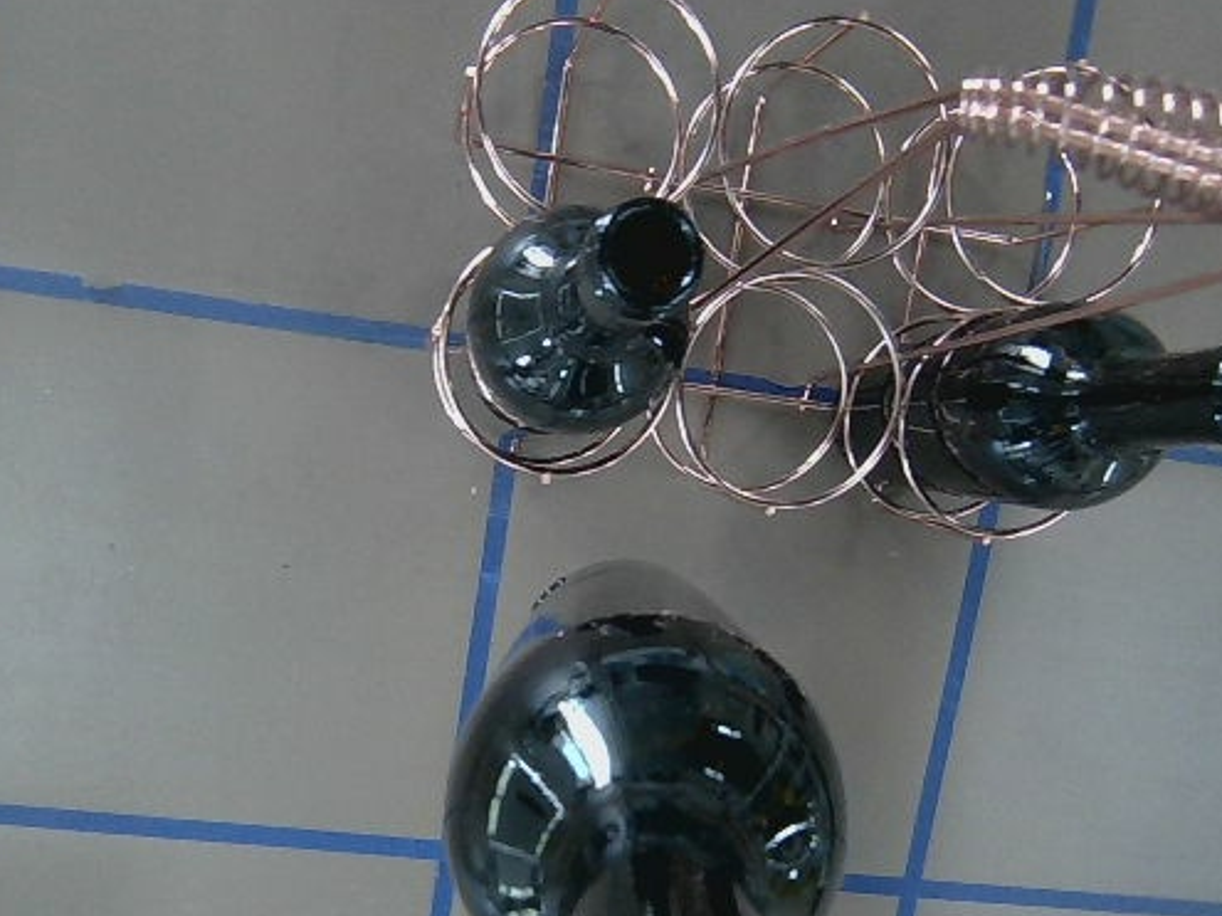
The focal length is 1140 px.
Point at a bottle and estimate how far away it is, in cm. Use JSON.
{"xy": [581, 297], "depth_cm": 28.7}
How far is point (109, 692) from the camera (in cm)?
51.7
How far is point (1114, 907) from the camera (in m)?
0.608
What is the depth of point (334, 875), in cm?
54.6
